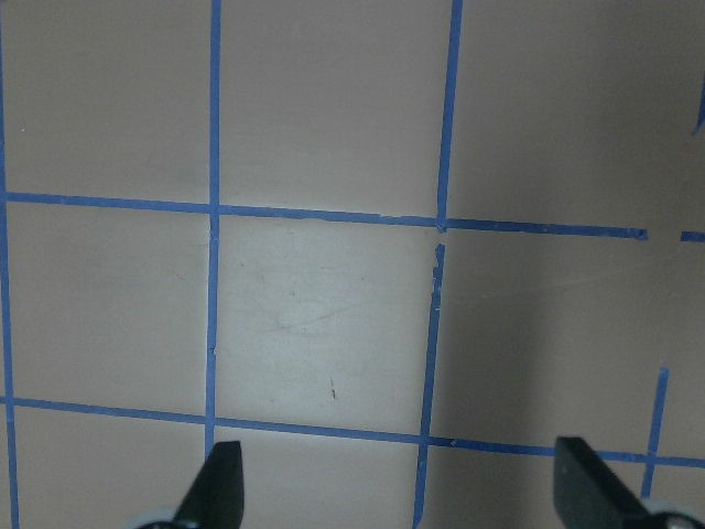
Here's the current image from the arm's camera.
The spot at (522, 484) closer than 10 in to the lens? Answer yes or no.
no
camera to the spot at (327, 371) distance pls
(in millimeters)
553
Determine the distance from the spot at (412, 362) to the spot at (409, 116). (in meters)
0.254
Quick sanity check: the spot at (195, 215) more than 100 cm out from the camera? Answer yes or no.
no
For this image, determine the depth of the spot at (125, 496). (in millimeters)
594
